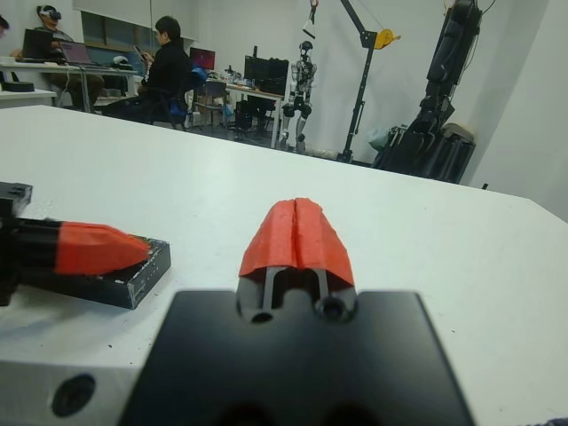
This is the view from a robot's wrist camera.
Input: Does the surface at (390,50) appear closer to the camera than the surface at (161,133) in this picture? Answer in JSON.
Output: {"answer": false}
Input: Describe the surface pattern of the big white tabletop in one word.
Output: plain
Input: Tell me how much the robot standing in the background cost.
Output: I can't tell what the robot cost from a photo.
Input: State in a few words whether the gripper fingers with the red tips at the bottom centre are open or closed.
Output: closed together
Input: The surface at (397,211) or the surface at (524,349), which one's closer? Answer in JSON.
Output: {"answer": "surface at (524,349)"}
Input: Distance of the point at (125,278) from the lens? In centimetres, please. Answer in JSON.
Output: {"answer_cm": 18.4}
